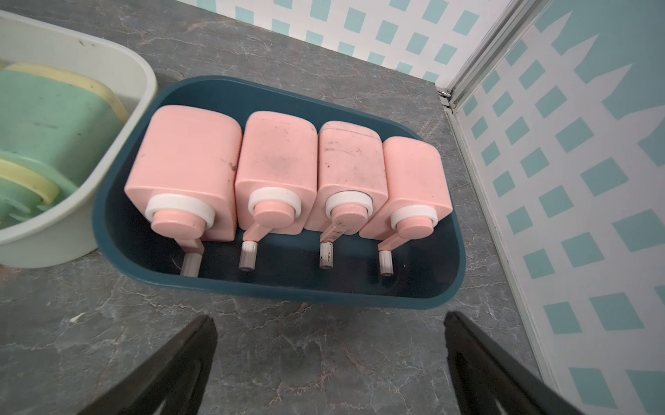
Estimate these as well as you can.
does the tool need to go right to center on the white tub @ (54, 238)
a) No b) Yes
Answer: a
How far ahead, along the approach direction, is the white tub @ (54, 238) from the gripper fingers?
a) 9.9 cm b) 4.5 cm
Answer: b
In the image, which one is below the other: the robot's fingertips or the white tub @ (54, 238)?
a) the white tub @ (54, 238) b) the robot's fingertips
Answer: b
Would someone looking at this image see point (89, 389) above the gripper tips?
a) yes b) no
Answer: b
